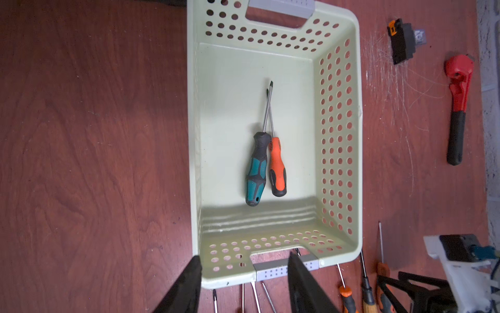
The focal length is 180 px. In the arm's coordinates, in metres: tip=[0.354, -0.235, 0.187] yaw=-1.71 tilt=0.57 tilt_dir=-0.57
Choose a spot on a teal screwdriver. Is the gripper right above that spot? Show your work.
Teal screwdriver: at (256, 177)
Where the gripper would land: (217, 200)
Error right in the picture ≈ 0.050 m
Error up in the picture ≈ 0.032 m
Picture right, in the arm's axes = (cos(yaw), sin(yaw)) = (cos(-1.71), sin(-1.71)) = (-0.139, -0.990)
Picture up, in the arm's axes = (-sin(yaw), cos(yaw)) = (0.990, -0.139)
Move = error right * picture right + error up * picture up = 0.050 * (-0.139, -0.990) + 0.032 * (0.990, -0.139) = (0.025, -0.054) m
Target = tip + move = (0.354, -0.235) + (0.025, -0.054) = (0.379, -0.289) m
Length of the move = sqrt(0.025^2 + (-0.054)^2) = 0.060 m
Lined up (within 0.02 m)? 0.060 >= 0.02, so no
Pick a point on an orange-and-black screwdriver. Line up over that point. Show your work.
Orange-and-black screwdriver: at (276, 166)
Where the gripper would land: (217, 200)
Error right in the picture ≈ 0.084 m
Error up in the picture ≈ 0.047 m
Picture right, in the arm's axes = (cos(yaw), sin(yaw)) = (cos(-1.71), sin(-1.71)) = (-0.139, -0.990)
Picture up, in the arm's axes = (-sin(yaw), cos(yaw)) = (0.990, -0.139)
Move = error right * picture right + error up * picture up = 0.084 * (-0.139, -0.990) + 0.047 * (0.990, -0.139) = (0.035, -0.090) m
Target = tip + move = (0.354, -0.235) + (0.035, -0.090) = (0.389, -0.325) m
Length of the move = sqrt(0.035^2 + (-0.090)^2) = 0.097 m
Already lined up (within 0.02 m)? 0.097 >= 0.02, so no
